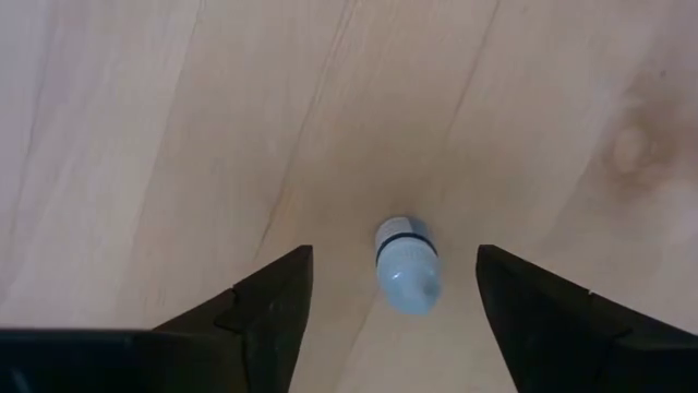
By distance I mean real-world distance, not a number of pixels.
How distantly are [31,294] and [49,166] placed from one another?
0.056m

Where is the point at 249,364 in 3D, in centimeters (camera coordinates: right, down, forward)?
(-1.7, 2.8, 5.9)

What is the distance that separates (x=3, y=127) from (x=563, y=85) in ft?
0.668

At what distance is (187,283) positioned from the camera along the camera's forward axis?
0.141 m

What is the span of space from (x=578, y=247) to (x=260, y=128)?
12.5 centimetres

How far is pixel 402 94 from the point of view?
123 mm

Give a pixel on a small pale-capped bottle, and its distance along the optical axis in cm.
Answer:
(407,263), 10.1 cm

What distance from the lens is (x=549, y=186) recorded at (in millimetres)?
126

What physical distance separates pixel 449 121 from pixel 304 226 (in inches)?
2.56

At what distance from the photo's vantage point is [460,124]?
0.124 meters

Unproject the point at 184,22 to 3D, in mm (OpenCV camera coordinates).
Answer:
(-58, -62, 122)

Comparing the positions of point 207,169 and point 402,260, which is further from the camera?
point 207,169

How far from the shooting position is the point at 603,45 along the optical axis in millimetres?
117

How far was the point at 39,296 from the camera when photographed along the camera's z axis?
5.71 inches

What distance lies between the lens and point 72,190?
0.135m

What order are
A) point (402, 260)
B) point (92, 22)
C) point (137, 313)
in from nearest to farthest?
point (402, 260) → point (92, 22) → point (137, 313)

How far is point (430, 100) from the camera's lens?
12.3 cm
